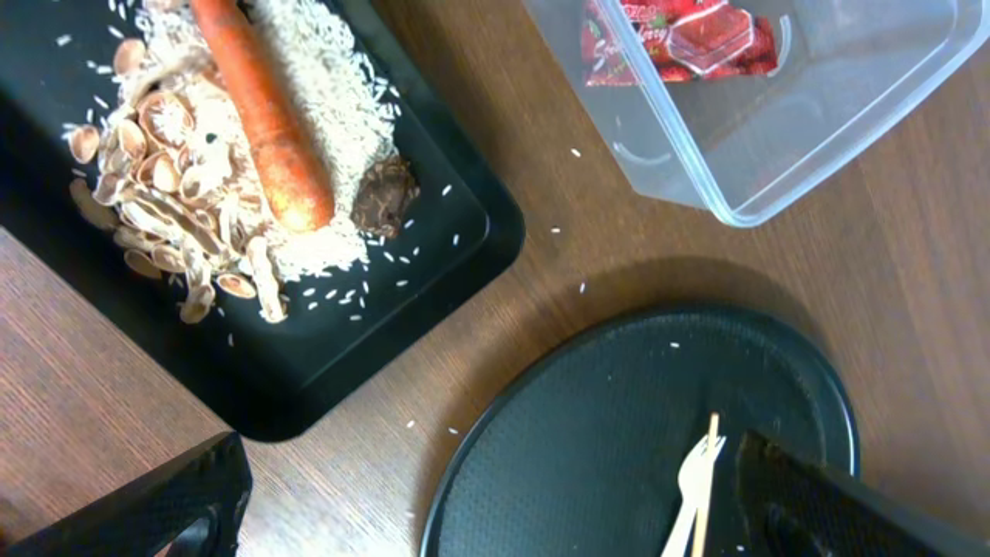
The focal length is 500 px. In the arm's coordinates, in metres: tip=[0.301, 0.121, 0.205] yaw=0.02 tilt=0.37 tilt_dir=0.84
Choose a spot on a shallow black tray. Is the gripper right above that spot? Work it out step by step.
Shallow black tray: pixel (441, 265)
Spot straight below the gripper: (402, 271)
Offset right in the image ≈ 0.023 m
Offset up in the image ≈ 0.003 m
Image right, in the arm's axes = (cos(yaw), sin(yaw)) = (cos(0.02), sin(0.02)) = (1.000, 0.020)
Image up, in the arm's axes = (-sin(yaw), cos(yaw)) = (-0.020, 1.000)
Move = offset right × image right + offset up × image up = 0.023 × (1.000, 0.020) + 0.003 × (-0.020, 1.000) = (0.023, 0.003) m
New position = tip + move = (0.301, 0.121) + (0.023, 0.003) = (0.324, 0.124) m
Distance to move = √(0.023² + 0.003²) = 0.023 m
Lined up (within 0.02 m)? 0.023 ≥ 0.02, so no
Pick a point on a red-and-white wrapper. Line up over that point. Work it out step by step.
Red-and-white wrapper: pixel (672, 36)
Spot straight below the gripper: (402, 271)
Offset right in the image ≈ 0.163 m
Offset up in the image ≈ 0.141 m
Image right, in the arm's axes = (cos(yaw), sin(yaw)) = (cos(0.02), sin(0.02)) = (1.000, 0.020)
Image up, in the arm's axes = (-sin(yaw), cos(yaw)) = (-0.020, 1.000)
Move = offset right × image right + offset up × image up = 0.163 × (1.000, 0.020) + 0.141 × (-0.020, 1.000) = (0.160, 0.144) m
New position = tip + move = (0.301, 0.121) + (0.160, 0.144) = (0.461, 0.265) m
Distance to move = √(0.160² + 0.144²) = 0.215 m
Lined up to begin with (within 0.02 m)? 0.215 ≥ 0.02, so no
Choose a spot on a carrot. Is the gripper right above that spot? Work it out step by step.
Carrot: pixel (266, 115)
Spot straight below the gripper: (402, 271)
Offset right in the image ≈ -0.063 m
Offset up in the image ≈ 0.082 m
Image right, in the arm's axes = (cos(yaw), sin(yaw)) = (cos(0.02), sin(0.02)) = (1.000, 0.020)
Image up, in the arm's axes = (-sin(yaw), cos(yaw)) = (-0.020, 1.000)
Move = offset right × image right + offset up × image up = -0.063 × (1.000, 0.020) + 0.082 × (-0.020, 1.000) = (-0.065, 0.081) m
New position = tip + move = (0.301, 0.121) + (-0.065, 0.081) = (0.236, 0.202) m
Distance to move = √((-0.065)² + 0.081²) = 0.104 m
Lined up (within 0.02 m)? 0.104 ≥ 0.02, so no
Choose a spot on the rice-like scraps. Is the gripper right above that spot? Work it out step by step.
Rice-like scraps: pixel (334, 93)
Spot straight below the gripper: (402, 271)
Offset right in the image ≈ -0.033 m
Offset up in the image ≈ 0.097 m
Image right, in the arm's axes = (cos(yaw), sin(yaw)) = (cos(0.02), sin(0.02)) = (1.000, 0.020)
Image up, in the arm's axes = (-sin(yaw), cos(yaw)) = (-0.020, 1.000)
Move = offset right × image right + offset up × image up = -0.033 × (1.000, 0.020) + 0.097 × (-0.020, 1.000) = (-0.035, 0.096) m
New position = tip + move = (0.301, 0.121) + (-0.035, 0.096) = (0.266, 0.217) m
Distance to move = √((-0.035)² + 0.096²) = 0.102 m
Lined up (within 0.02 m)? 0.102 ≥ 0.02, so no
